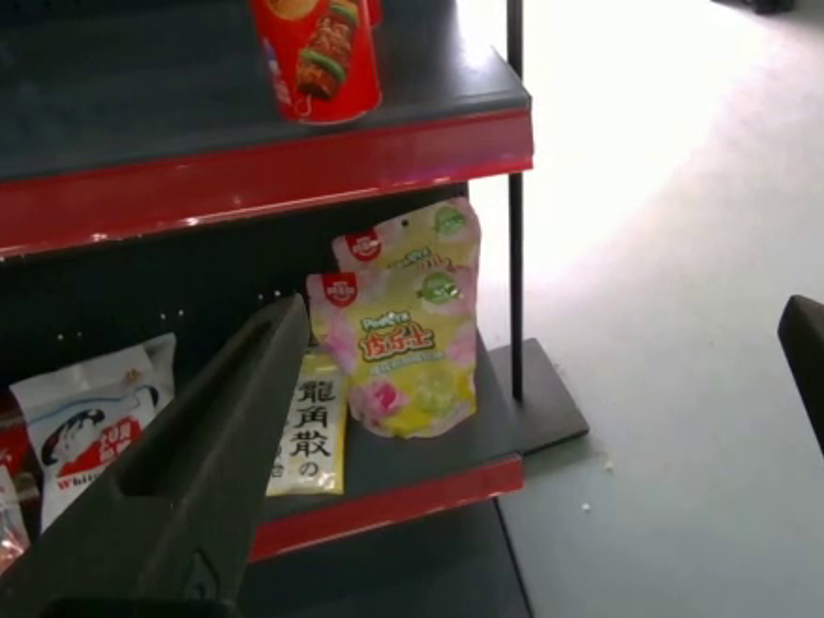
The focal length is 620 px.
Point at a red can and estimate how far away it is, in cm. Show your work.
Pixel: (318, 40)
Edge pixels: (268, 64), (375, 54)
Size in the image = sqrt((375 - 268)^2 + (64 - 54)^2) = 107 px
True size ≈ 6.1 cm
Depth = focal length * true size / size in the image = 620 * 6.1 / 107 = 35.3 cm
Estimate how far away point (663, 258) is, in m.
1.774
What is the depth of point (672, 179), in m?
2.025
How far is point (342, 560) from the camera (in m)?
1.036
